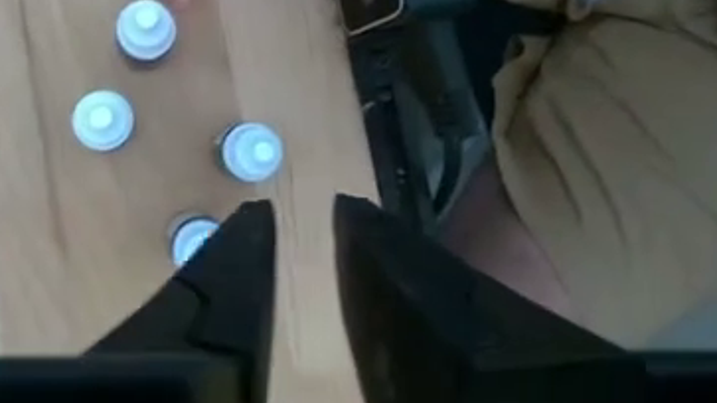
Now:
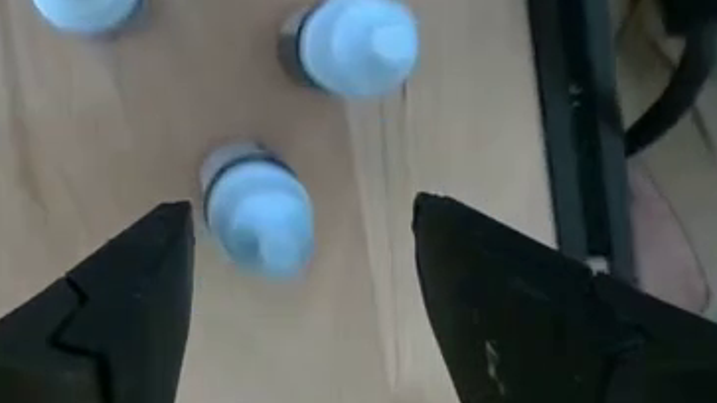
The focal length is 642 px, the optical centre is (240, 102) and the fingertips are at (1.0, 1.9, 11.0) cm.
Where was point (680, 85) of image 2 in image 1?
[449, 168]
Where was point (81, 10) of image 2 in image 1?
[104, 140]
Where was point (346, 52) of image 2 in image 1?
[243, 156]
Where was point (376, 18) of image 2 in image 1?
[258, 137]
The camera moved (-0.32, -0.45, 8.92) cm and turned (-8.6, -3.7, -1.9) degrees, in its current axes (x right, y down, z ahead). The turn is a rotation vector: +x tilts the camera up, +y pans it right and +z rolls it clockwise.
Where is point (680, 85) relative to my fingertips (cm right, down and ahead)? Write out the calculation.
In image 1: (449, 168)
Lens distortion: small
Corrected for the turn = (449, 168) rotated by (8.6, 3.7, 1.9) degrees = (494, 79)
Parallax in x = 494 − 680 = -186 px
Pixels from centre = 494 − 240 = 254 px
Depth = (focal length × move right − pixels from centre × move ahead) ÷ parallax = (642 × (-0.32) − 254 × 8.92) ÷ (-186) = (-205.44 − 2265.68) ÷ (-186) = -2471.12 ÷ (-186) = 13.3 cm
Right of the camera = (x − centre x) × depth ÷ focal length = (680 − 240) × 13.3 ÷ 642 = 9.1 cm
Down from the camera = (y − centre y) × depth ÷ focal length = (85 − 102) × 13.3 ÷ 642 = -0.4 cm
Offset = (right, down, depth) − fingertips = (9.1, -0.4, 13.3) − (1.0, 1.9, 11.0) = (8.1, -2.3, 2.3) cm
Between the fingers? no
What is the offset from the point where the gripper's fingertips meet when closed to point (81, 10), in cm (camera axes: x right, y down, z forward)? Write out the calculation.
In image 1: (104, 140)
Lens distortion: small
Corrected for the turn = (104, 140) rotated by (8.6, 3.7, 1.9) degrees = (147, 40)
Parallax in x = 147 − 81 = 66 px
Pixels from centre = 147 − 240 = -93 px
Depth = (focal length × move right − pixels from centre × move ahead) ÷ parallax = (642 × (-0.32) − (-93) × 8.92) ÷ 66 = (-205.44 − (-829.56)) ÷ 66 = 624.12 ÷ 66 = 9.5 cm
Right of the camera = (x − centre x) × depth ÷ focal length = (81 − 240) × 9.5 ÷ 642 = -2.4 cm
Down from the camera = (y − centre y) × depth ÷ focal length = (10 − 102) × 9.5 ÷ 642 = -1.4 cm
Offset = (right, down, depth) − fingertips = (-2.4, -1.4, 9.5) − (1.0, 1.9, 11.0) = (-3.4, -3.3, -1.5) cm
Between the fingers? no
